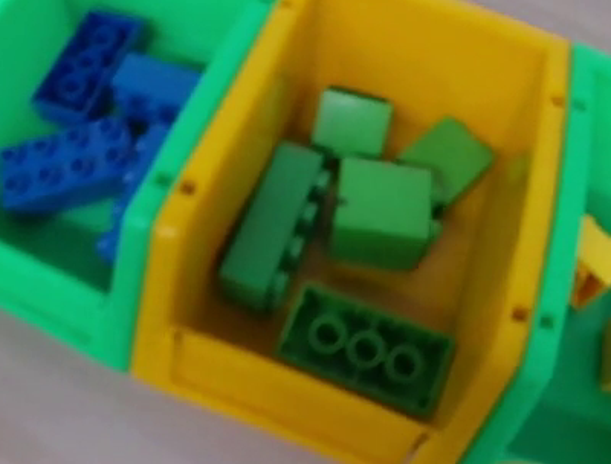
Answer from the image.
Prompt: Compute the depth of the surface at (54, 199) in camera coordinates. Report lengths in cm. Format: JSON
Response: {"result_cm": 26.7}

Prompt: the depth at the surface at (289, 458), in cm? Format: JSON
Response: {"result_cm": 24.6}

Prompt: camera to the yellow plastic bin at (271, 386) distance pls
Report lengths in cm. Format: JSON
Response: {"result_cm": 21.3}

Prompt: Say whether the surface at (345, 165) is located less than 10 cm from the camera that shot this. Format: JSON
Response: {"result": false}

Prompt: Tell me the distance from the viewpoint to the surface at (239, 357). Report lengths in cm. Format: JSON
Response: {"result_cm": 21.3}

